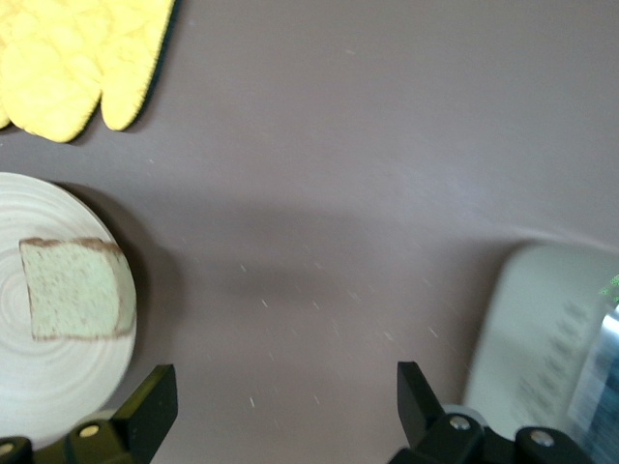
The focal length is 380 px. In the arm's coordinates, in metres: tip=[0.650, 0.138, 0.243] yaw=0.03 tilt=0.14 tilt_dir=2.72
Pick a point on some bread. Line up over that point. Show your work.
Bread: at (78, 279)
Going straight down, the gripper lands at: (328, 275)
Offset right in the image ~ -0.258 m
Offset up in the image ~ 0.003 m
Image right, in the arm's axes = (cos(yaw), sin(yaw)) = (cos(0.03), sin(0.03)) = (1.000, 0.030)
Image up, in the arm's axes = (-sin(yaw), cos(yaw)) = (-0.030, 1.000)
Move = offset right * image right + offset up * image up = -0.258 * (1.000, 0.030) + 0.003 * (-0.030, 1.000) = (-0.258, -0.005) m
New position = tip + move = (0.650, 0.138) + (-0.258, -0.005) = (0.392, 0.133) m
Distance to move = sqrt((-0.258)**2 + (-0.005)**2) = 0.258 m
Lined up before the move (within 0.02 m)? 0.258 >= 0.02, so no
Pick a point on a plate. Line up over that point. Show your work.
Plate: at (56, 381)
Going straight down, the gripper lands at: (328, 275)
Offset right in the image ~ -0.318 m
Offset up in the image ~ -0.123 m
Image right, in the arm's axes = (cos(yaw), sin(yaw)) = (cos(0.03), sin(0.03)) = (1.000, 0.030)
Image up, in the arm's axes = (-sin(yaw), cos(yaw)) = (-0.030, 1.000)
Move = offset right * image right + offset up * image up = -0.318 * (1.000, 0.030) + (-0.123) * (-0.030, 1.000) = (-0.314, -0.133) m
New position = tip + move = (0.650, 0.138) + (-0.314, -0.133) = (0.336, 0.005) m
Distance to move = sqrt((-0.314)**2 + (-0.133)**2) = 0.341 m
Lined up before the move (within 0.02 m)? 0.341 >= 0.02, so no
